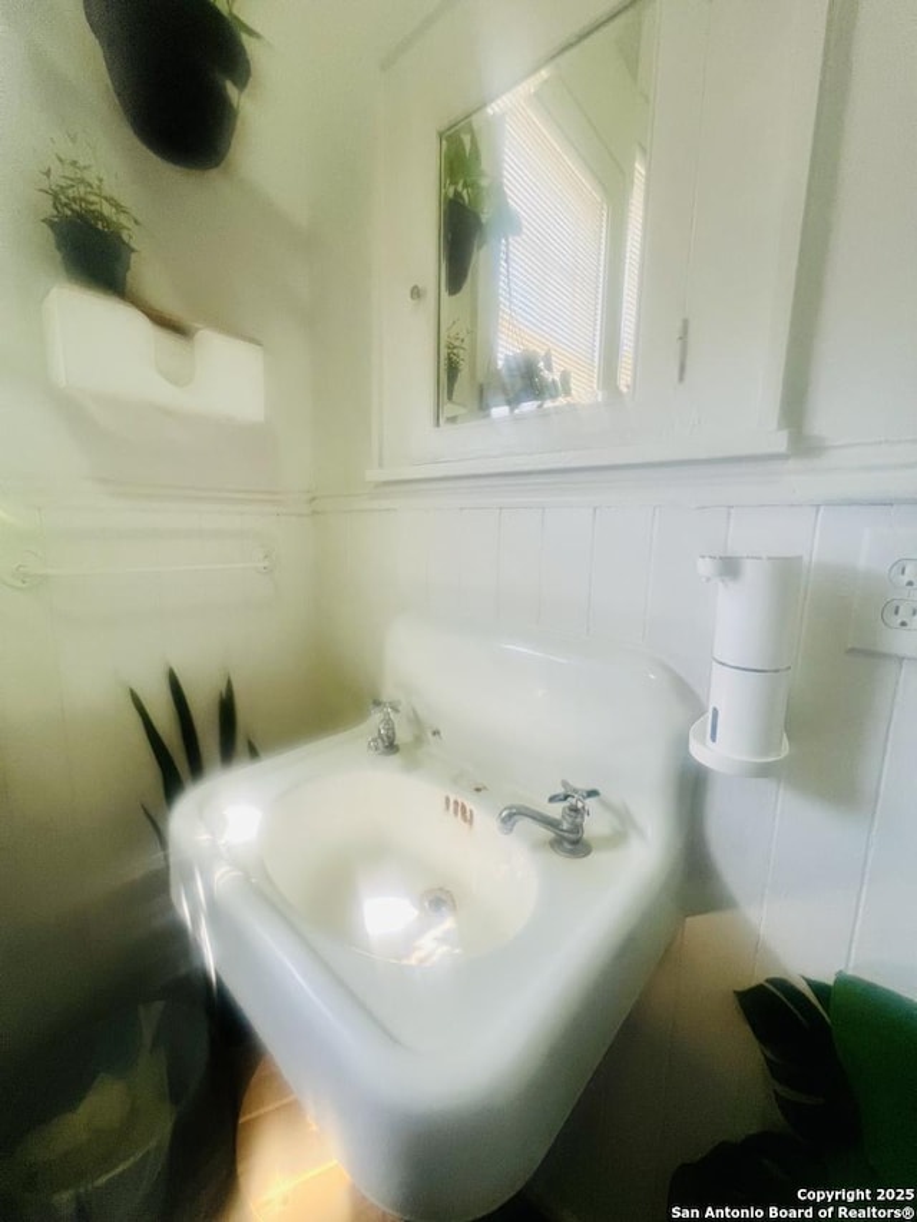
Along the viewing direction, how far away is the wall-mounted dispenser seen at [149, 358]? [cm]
Around 69.5 centimetres.
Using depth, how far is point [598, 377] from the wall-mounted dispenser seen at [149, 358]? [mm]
Approximately 549 millimetres.
